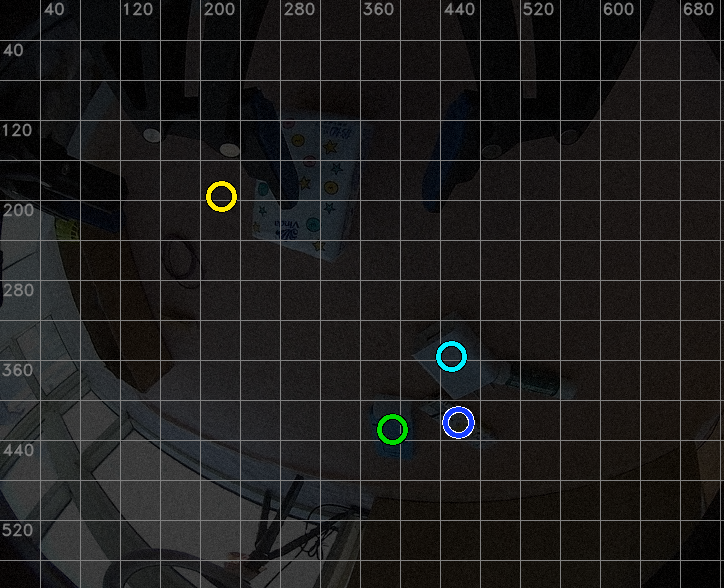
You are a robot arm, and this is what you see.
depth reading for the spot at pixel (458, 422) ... 19 centimeters
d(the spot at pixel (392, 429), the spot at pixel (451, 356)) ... 11 centimeters
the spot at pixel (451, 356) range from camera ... 15 centimeters
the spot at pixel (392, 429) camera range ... 21 centimeters
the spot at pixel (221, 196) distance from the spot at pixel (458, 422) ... 25 centimeters
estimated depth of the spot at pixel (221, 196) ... 18 centimeters
